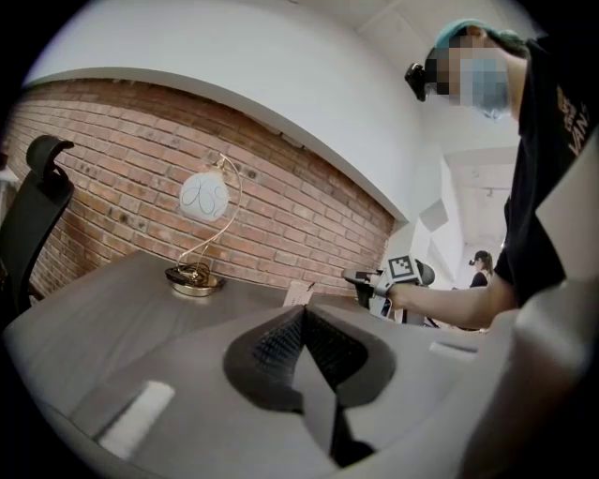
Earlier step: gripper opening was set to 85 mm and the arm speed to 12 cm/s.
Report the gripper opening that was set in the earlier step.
The gripper opening was set to 85 mm.
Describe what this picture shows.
A wide-angle gripper view shows a grey table with a gold lamp in front of a brick wall, a black office chair on the left, and a masked person on the right holding a device with a black and white marker.
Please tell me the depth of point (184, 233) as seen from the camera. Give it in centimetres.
46.5
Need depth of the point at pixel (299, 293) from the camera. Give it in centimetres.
47.0
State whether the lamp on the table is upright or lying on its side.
The lamp is standing upright.
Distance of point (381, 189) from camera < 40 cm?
No
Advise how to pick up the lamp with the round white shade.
Grip it gently by the base.
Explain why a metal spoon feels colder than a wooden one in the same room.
Metal conducts heat away from your hand faster than wood does.
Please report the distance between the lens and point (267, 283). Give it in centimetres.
64.4
